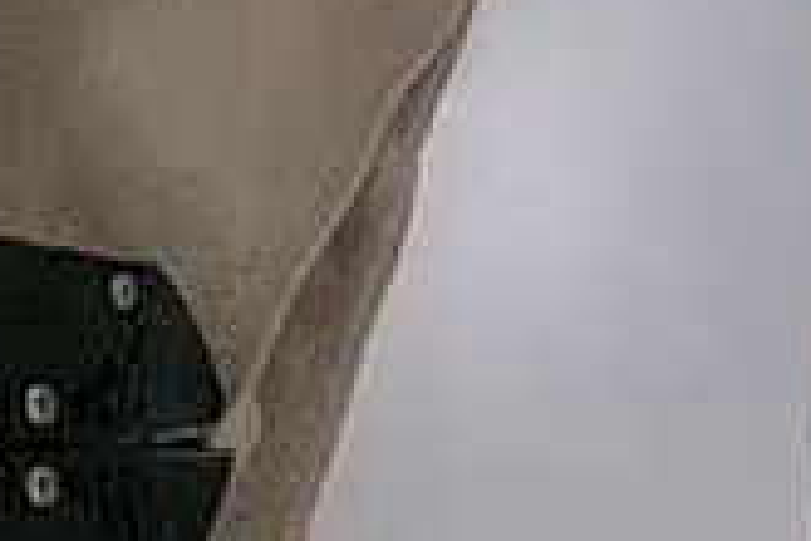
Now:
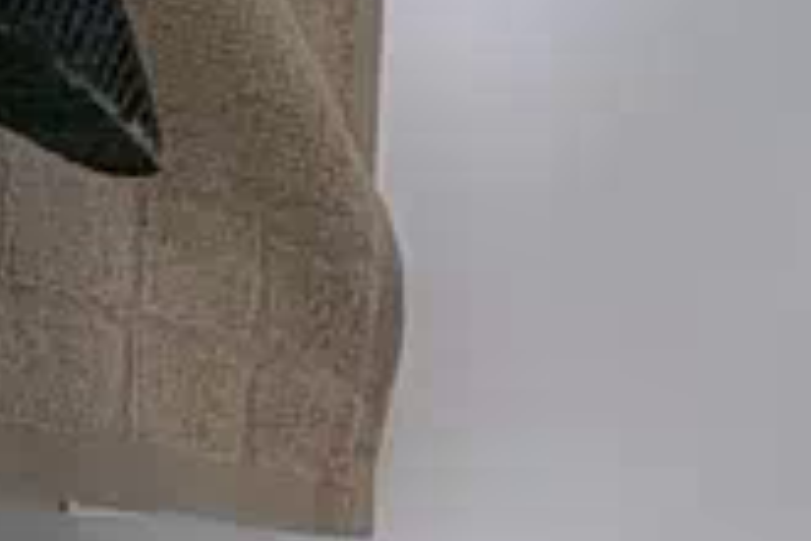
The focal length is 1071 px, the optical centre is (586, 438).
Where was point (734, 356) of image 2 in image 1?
out of view
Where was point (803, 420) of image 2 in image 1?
out of view
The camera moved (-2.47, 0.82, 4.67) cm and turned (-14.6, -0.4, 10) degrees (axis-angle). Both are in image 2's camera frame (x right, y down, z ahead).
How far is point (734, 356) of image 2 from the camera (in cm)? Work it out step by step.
Same point in image 1: out of view, so can't triangulate
Estimated depth ≈ 37.7 cm
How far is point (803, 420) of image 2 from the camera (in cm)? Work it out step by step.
Same point in image 1: out of view, so can't triangulate
Estimated depth ≈ 40.2 cm
